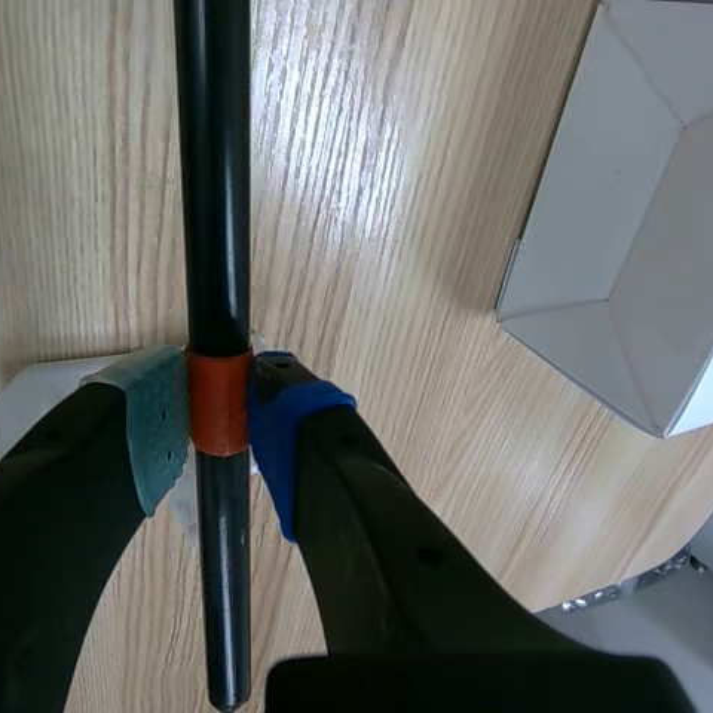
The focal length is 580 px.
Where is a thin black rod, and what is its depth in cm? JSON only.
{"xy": [216, 178], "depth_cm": 9.1}
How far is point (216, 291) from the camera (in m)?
0.100
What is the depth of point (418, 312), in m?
0.221
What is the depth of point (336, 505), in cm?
7.6
